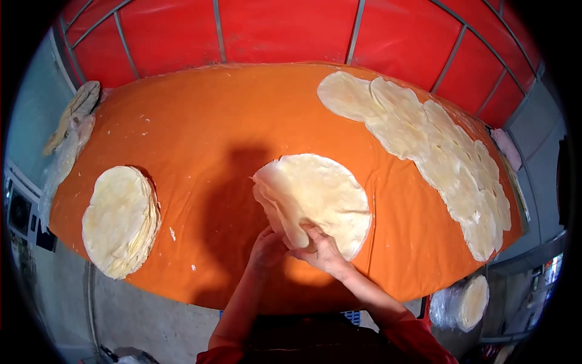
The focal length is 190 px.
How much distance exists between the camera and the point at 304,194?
0.555 metres

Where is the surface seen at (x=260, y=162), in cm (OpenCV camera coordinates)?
(-8.9, -6.7, 60.2)

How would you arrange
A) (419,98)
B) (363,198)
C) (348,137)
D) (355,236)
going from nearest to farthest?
(355,236) → (363,198) → (348,137) → (419,98)

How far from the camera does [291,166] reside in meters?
0.598

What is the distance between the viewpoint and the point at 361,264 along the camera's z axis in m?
0.463

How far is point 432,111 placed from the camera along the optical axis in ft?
2.937

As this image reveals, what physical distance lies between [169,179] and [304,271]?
0.523 m

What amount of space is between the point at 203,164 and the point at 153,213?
9.33 inches

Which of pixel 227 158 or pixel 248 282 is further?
pixel 227 158

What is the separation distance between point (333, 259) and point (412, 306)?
153.3 centimetres

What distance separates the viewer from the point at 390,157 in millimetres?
653

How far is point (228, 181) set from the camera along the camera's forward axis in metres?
0.563

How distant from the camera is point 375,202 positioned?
0.562m

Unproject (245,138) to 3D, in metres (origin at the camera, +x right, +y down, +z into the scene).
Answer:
(-0.155, -0.161, 0.645)

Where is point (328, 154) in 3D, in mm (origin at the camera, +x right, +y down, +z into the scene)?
(141, -101, 633)

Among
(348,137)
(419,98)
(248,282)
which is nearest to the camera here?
(248,282)

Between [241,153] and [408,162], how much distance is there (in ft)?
2.161

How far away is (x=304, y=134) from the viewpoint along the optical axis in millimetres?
669

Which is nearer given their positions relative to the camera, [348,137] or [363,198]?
[363,198]

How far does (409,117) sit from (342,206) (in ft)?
2.319

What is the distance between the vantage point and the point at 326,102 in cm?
76.6

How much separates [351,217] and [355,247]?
0.094 m

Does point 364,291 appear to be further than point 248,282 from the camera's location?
No
